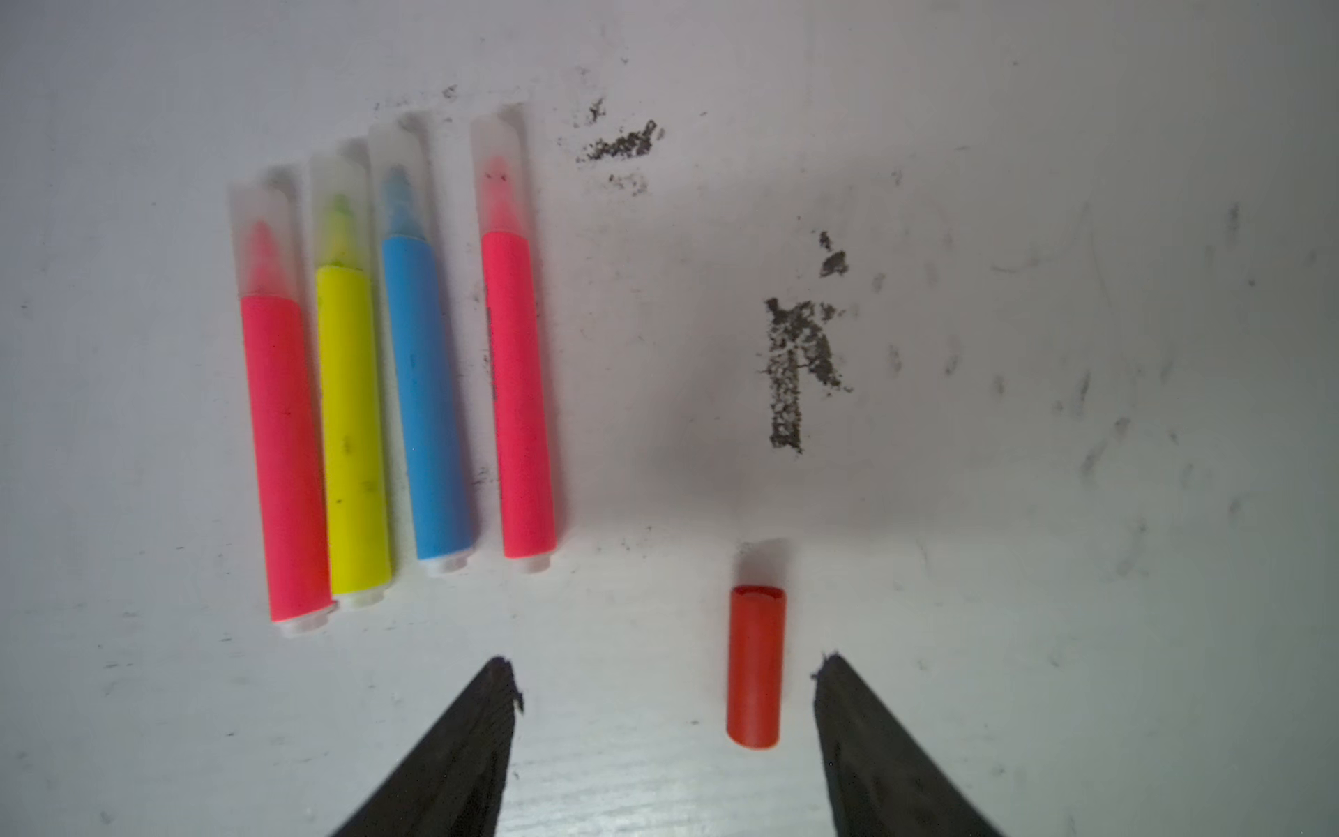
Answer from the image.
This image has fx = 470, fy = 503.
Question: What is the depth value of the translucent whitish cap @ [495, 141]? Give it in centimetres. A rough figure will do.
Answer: 15

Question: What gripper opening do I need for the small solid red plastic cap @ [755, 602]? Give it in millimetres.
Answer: 16

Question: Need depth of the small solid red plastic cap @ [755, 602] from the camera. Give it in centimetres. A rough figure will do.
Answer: 14

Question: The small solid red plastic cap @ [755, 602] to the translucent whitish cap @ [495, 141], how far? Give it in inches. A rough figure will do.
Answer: 6

